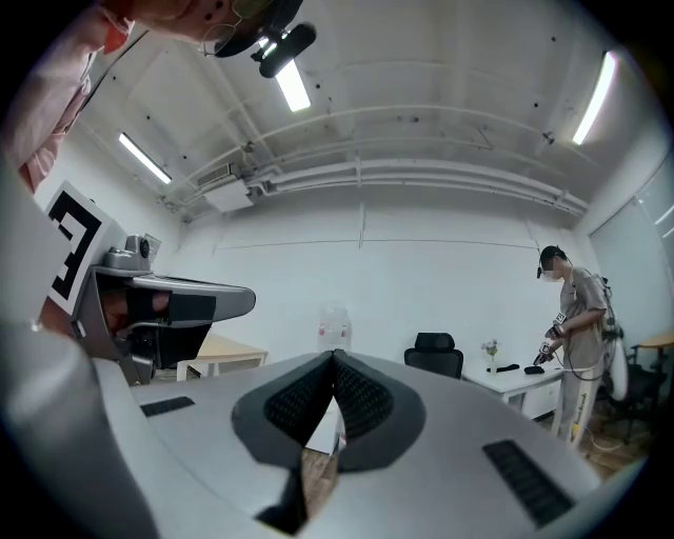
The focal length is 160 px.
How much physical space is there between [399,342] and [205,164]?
3.295 metres

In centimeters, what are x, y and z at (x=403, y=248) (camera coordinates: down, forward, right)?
(-26.6, 164.8, 74.4)

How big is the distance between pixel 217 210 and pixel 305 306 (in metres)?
3.023

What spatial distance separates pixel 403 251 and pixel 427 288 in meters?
0.471

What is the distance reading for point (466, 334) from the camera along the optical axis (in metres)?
1.198

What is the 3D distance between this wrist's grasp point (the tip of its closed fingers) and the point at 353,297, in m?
1.500

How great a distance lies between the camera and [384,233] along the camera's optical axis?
69.79 inches

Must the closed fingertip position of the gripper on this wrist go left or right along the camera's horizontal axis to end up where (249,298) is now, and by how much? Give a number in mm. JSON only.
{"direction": "left", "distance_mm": 74}

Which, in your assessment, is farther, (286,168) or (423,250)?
(286,168)

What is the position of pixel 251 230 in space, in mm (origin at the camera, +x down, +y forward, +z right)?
(-696, 2336, -1352)

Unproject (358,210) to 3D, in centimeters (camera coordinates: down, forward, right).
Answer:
(-82.7, 198.3, 30.0)

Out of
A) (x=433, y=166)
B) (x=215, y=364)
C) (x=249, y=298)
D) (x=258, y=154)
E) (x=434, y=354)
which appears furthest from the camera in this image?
(x=258, y=154)

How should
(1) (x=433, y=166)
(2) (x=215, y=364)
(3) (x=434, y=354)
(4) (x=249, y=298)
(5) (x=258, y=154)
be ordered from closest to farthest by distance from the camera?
1. (4) (x=249, y=298)
2. (3) (x=434, y=354)
3. (1) (x=433, y=166)
4. (2) (x=215, y=364)
5. (5) (x=258, y=154)

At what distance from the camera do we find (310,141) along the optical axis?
72.62 inches

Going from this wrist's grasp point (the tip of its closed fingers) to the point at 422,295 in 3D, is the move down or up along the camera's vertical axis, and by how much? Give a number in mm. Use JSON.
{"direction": "down", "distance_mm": 160}

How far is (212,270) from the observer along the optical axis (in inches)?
88.79

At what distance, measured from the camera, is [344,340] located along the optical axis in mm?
1321

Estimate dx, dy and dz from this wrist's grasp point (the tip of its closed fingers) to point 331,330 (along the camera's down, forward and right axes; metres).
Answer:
(0.426, 1.196, -0.030)

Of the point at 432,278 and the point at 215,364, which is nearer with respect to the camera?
the point at 432,278

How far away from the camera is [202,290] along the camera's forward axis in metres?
0.097

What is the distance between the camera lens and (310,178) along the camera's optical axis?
5.763ft

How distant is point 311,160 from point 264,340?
8.152ft

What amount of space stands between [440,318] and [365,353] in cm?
77.8

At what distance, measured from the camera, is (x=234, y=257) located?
2.207m

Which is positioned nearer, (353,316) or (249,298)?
(249,298)

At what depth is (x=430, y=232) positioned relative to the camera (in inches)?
65.06

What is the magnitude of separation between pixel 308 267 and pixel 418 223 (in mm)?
1412
